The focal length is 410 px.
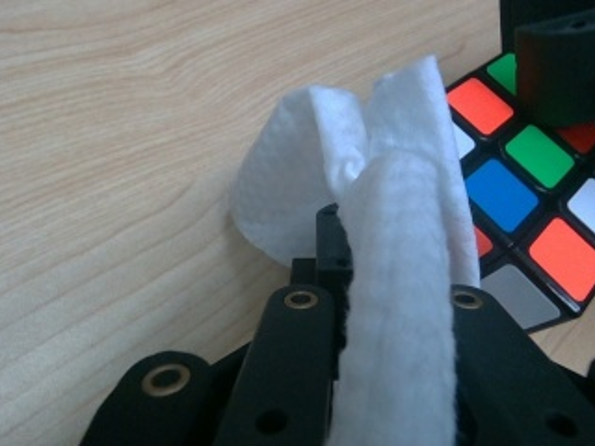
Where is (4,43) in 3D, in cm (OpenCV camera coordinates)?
(-10.5, -6.4, 15.1)

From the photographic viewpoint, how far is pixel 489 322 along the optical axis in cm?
6.5

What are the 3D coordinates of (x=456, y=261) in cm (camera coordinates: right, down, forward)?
(3.5, 0.8, 8.6)

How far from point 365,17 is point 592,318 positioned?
0.539ft

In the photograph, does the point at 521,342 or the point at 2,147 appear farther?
the point at 2,147

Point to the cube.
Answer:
[542,203]

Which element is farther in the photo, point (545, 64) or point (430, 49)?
point (430, 49)

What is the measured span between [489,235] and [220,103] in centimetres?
10.7

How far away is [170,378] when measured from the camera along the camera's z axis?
6.4cm

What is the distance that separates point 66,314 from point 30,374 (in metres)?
0.016

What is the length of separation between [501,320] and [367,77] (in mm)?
137

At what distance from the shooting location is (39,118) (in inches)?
5.48

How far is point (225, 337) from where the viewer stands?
117 millimetres

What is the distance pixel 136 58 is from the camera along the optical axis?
15.8 cm

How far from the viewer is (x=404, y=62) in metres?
0.185

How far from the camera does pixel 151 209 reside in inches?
5.16

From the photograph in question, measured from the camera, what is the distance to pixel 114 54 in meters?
0.157

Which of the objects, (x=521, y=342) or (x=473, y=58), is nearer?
(x=521, y=342)
